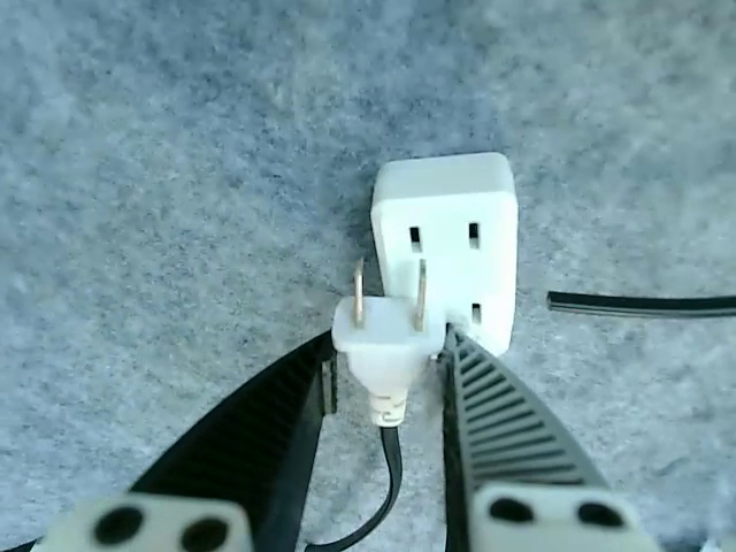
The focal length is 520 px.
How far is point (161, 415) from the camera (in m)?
0.185
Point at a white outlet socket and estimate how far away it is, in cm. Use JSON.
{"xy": [445, 236], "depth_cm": 11.4}
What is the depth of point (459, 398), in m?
0.101
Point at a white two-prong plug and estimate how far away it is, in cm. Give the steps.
Position in the image: (380, 351)
Edges: (334, 343), (443, 343)
Apparent size = 443 - 334 = 109 px
Real size ≈ 2.6 cm
Depth = focal length * real size / apparent size = 520 * 2.6 / 109 = 12.4 cm
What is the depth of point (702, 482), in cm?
17.6
